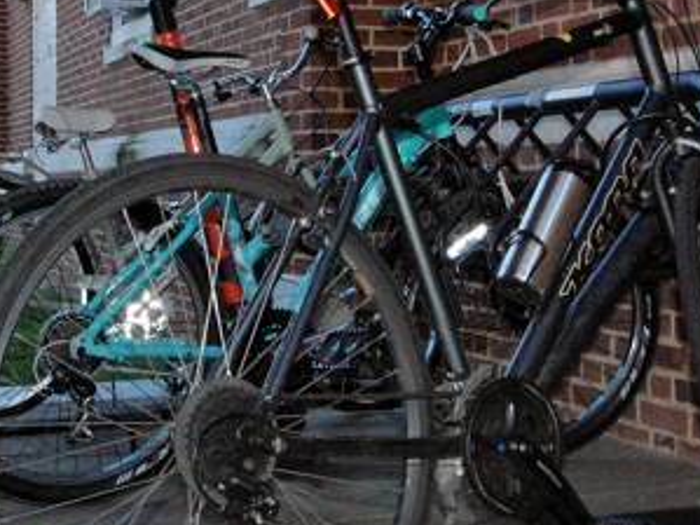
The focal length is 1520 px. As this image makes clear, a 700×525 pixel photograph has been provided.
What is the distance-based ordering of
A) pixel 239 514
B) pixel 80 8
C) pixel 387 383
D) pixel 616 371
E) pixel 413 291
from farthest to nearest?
pixel 80 8
pixel 616 371
pixel 413 291
pixel 387 383
pixel 239 514

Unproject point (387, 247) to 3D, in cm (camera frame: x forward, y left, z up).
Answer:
(394, -10, 4)

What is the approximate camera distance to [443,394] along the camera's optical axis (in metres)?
2.83

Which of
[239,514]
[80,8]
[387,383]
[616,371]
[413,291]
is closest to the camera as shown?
[239,514]

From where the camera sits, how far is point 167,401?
278cm

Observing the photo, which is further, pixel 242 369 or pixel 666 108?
pixel 666 108

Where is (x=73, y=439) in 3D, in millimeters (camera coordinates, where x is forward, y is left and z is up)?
(3578, 648, -414)

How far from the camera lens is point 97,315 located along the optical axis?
3.45 m

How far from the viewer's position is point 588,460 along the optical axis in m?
4.67

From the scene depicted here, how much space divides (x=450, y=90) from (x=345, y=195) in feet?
1.38

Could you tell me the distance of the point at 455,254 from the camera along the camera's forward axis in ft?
12.4

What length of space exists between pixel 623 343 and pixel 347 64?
2.23 m

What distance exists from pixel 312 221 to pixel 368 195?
518mm

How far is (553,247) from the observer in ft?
11.0

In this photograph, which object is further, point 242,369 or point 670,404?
point 670,404

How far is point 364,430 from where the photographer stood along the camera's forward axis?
466 centimetres

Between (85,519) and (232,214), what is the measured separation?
3.80 feet

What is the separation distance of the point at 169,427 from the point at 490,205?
5.59 ft

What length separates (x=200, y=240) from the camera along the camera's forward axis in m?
3.04

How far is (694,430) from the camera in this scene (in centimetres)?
453

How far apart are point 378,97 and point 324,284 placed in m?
0.43

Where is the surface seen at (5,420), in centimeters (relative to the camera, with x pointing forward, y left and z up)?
(379, 86, -39)
